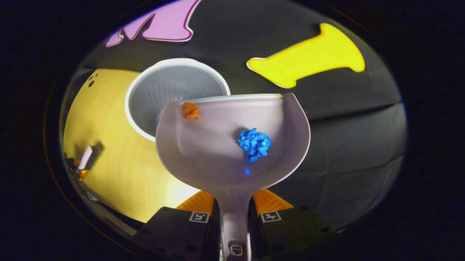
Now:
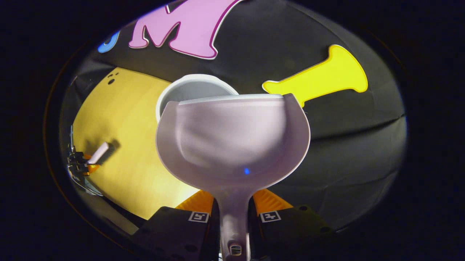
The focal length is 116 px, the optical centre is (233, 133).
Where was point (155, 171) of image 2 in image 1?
[141, 172]
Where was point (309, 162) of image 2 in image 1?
hidden
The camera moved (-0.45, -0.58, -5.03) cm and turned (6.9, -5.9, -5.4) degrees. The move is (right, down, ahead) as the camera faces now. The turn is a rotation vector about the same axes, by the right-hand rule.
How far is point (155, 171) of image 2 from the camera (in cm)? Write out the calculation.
In image 1: (141, 172)
Lens distortion: too large to triangulate
Estimated depth: about 35.2 cm
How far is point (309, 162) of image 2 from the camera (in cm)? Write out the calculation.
In image 1: hidden, so can't triangulate
Estimated depth: about 47.3 cm
